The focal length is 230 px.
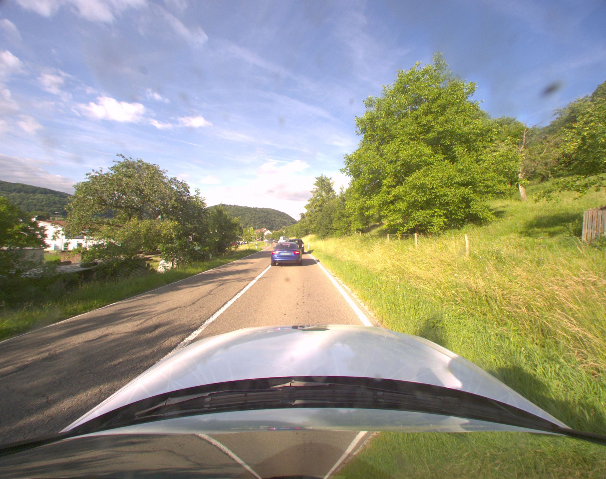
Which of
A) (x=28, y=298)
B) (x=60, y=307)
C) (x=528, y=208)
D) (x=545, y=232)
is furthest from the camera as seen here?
(x=528, y=208)

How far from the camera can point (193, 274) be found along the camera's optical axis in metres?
10.3

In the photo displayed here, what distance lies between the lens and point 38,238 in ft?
19.1

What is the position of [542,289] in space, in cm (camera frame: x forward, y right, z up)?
(359, 373, -80)

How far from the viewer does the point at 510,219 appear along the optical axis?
1398 centimetres

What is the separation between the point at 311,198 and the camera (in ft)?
157

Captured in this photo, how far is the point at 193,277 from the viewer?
946cm

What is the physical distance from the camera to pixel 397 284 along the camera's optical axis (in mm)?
6479

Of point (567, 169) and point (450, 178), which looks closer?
point (567, 169)

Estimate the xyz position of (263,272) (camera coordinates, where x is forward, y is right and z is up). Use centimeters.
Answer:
(1062, -206, -159)

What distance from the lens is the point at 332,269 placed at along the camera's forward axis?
11.3 meters

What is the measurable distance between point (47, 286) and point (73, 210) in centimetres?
824

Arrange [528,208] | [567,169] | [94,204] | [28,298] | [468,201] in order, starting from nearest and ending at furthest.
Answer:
[28,298], [567,169], [94,204], [468,201], [528,208]

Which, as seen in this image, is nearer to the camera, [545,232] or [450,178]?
[545,232]

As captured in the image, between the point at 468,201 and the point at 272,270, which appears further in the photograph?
the point at 468,201

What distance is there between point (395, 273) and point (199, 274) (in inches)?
337

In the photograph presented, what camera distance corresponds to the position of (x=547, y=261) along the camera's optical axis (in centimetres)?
527

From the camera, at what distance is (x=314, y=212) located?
154ft

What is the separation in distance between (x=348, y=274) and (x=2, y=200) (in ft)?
31.9

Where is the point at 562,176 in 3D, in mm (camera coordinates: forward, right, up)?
(7094, 7995, 1891)

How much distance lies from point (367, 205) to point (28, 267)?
54.3ft

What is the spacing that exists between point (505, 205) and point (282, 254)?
19214 millimetres

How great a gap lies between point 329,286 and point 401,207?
7.81 metres
